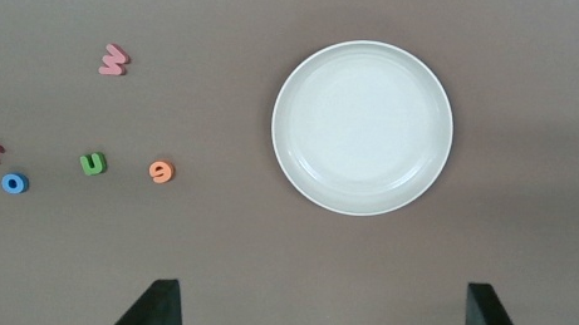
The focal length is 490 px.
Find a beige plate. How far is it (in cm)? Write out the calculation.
Pixel: (362, 128)
Opposite edges: (271, 127), (452, 127)
Size in pixels = 452 - 271 = 181 px
Actual size ≈ 20.0 cm
Depth = focal length * actual size / size in pixels = 490 * 20.0 / 181 = 54.1 cm
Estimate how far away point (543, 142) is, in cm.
56.1
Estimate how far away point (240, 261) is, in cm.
59.7
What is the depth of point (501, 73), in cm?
54.4
